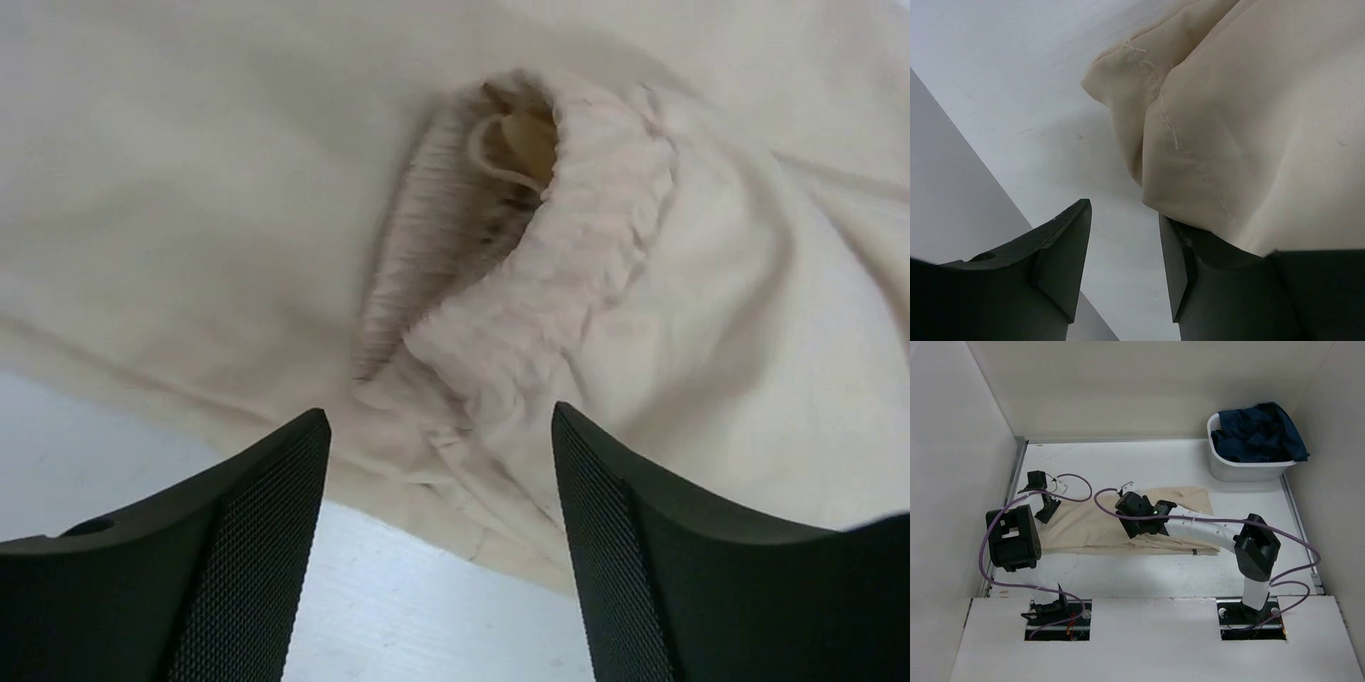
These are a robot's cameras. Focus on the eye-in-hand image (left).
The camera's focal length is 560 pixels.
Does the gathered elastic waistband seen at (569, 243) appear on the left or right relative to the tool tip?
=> Right.
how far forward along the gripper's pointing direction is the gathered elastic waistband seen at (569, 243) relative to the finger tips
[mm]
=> About 47 millimetres.
